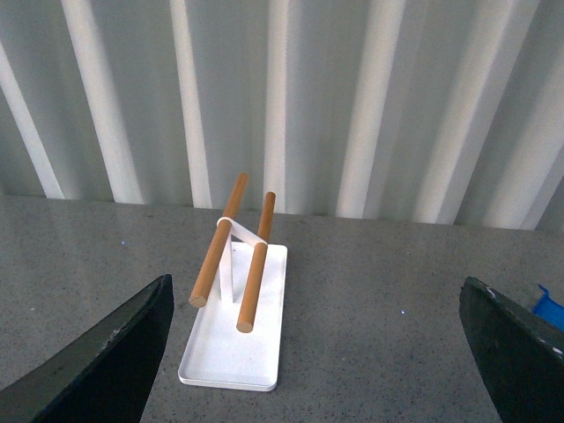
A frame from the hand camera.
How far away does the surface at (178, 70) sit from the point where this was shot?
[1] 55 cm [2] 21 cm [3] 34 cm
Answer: 1
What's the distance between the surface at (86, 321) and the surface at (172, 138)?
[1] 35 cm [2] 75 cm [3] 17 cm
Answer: 1
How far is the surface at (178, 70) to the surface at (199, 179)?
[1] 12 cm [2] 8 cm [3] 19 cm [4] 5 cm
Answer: 3
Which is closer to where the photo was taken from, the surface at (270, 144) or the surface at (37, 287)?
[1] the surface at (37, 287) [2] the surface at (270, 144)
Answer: 1
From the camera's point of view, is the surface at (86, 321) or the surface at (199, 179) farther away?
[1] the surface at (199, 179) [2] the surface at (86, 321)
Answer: 1
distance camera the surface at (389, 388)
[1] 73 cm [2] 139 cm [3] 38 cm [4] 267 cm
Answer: 3
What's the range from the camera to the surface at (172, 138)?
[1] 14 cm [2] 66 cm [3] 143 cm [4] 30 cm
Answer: 2
